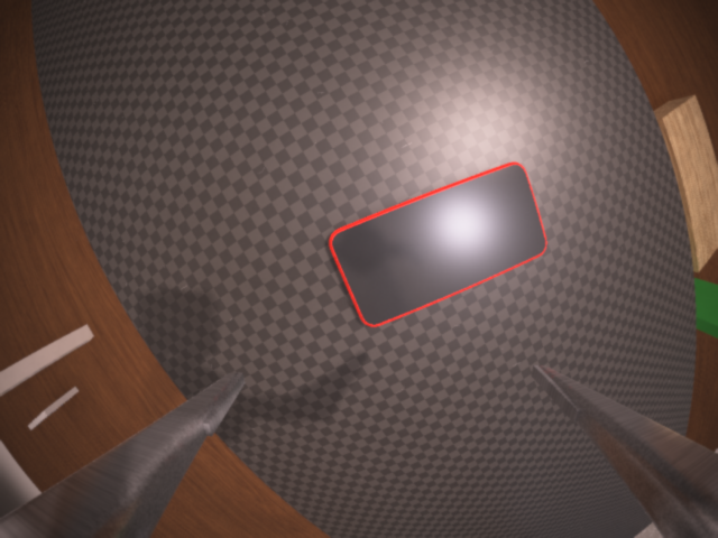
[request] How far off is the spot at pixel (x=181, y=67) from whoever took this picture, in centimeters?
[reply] Around 18.0cm.
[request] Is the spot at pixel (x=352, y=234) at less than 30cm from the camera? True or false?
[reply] True.
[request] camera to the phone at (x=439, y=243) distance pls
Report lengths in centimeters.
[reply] Around 20.0cm.
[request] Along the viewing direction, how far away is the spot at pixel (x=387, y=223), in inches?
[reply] Around 7.8in.
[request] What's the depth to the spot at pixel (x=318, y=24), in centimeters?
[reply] Around 17.7cm.
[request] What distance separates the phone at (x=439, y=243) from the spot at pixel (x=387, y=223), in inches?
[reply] Around 1.4in.
